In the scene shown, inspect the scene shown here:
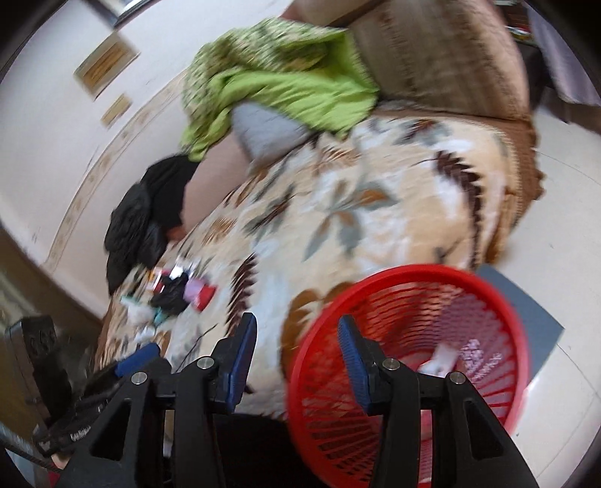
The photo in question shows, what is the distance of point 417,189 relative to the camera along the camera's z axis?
27.2cm

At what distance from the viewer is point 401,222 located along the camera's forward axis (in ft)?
0.853

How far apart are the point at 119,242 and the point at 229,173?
0.571 metres

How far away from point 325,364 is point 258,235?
0.286 metres

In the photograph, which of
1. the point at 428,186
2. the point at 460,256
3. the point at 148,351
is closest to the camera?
the point at 148,351

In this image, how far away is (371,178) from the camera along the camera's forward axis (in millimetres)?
334

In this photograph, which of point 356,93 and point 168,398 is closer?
point 168,398

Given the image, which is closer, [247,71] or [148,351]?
[148,351]

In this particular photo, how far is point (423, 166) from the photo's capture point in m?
0.286

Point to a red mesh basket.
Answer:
(406, 360)

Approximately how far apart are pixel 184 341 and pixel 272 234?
0.250m

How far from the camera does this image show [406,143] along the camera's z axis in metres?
0.345

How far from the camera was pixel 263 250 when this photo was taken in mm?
383

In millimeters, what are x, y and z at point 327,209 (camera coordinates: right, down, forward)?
(48, -77, 351)

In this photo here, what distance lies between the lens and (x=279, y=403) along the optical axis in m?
0.238

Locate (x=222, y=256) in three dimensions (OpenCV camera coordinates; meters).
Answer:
(-0.156, -0.005, 0.472)

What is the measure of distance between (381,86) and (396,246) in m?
0.560

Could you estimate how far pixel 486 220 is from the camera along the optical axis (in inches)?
9.35
